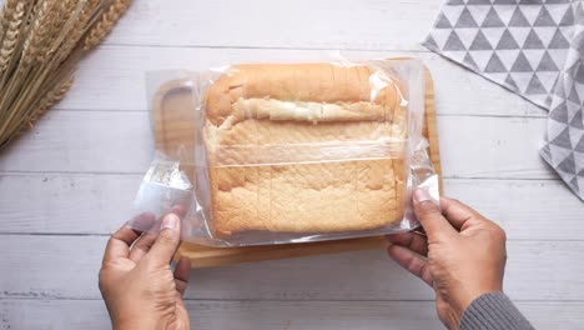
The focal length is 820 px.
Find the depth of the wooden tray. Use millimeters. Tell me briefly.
Looks like 947 mm.
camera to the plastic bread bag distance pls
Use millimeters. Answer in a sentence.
I'd say 902 mm.
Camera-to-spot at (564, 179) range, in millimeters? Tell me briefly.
1022 mm from the camera.
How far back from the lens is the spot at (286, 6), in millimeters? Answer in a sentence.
I'd say 996 mm.
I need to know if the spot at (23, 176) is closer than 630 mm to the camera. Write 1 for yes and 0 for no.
0
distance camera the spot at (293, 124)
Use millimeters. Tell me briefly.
902 mm, roughly.
